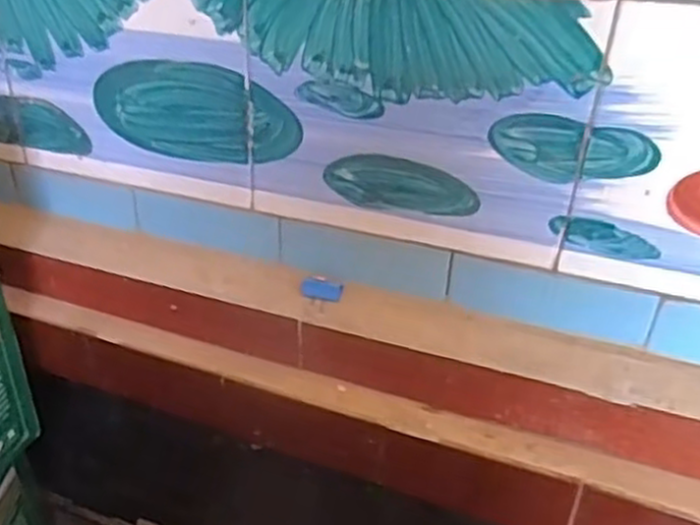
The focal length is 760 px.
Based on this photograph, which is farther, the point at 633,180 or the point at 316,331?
the point at 316,331

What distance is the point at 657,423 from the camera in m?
0.576

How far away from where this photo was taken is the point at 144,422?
81.7 centimetres

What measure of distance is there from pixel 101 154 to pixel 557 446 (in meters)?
0.456

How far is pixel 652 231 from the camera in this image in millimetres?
555

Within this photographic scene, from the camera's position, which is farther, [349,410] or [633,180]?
[349,410]

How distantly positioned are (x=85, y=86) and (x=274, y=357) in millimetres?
290

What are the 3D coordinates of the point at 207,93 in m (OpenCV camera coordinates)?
(-0.115, -0.136, 0.605)

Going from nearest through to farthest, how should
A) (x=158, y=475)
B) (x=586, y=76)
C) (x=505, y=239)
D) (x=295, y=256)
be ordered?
(x=586, y=76) < (x=505, y=239) < (x=295, y=256) < (x=158, y=475)

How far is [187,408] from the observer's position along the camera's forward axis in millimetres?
715

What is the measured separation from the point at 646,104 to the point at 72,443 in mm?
679

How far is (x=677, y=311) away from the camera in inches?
22.77

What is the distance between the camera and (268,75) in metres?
0.580

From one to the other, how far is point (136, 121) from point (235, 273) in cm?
16.0

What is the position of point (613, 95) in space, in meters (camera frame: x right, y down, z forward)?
(0.161, -0.104, 0.513)

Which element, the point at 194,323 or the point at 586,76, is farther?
the point at 194,323

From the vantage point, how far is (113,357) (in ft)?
2.319

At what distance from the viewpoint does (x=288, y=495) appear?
0.822m

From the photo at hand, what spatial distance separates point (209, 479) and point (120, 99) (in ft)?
1.461

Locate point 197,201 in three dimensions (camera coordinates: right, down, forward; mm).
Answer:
(-137, -55, 669)

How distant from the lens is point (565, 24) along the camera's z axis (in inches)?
19.61

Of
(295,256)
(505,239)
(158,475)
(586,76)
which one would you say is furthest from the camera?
(158,475)

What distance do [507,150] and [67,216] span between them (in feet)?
1.403
